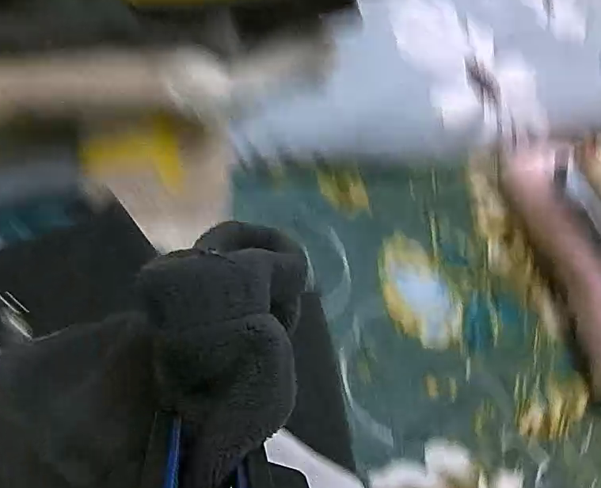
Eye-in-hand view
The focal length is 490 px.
more remote of the surface at x=237, y=24 and the dark fleece cuff near x=222, y=325 ... The surface at x=237, y=24
measured distance the dark fleece cuff near x=222, y=325 to the surface at x=466, y=245 ... 37.1cm
camera depth of the surface at x=200, y=268 ... 10.2cm
estimated depth of the surface at x=98, y=392 ... 12.4cm
further back: the surface at x=75, y=116 or the surface at x=223, y=459 ... The surface at x=75, y=116
the surface at x=530, y=240 z distance from camera ... 45.2cm
depth of the surface at x=466, y=245 ... 42.9cm
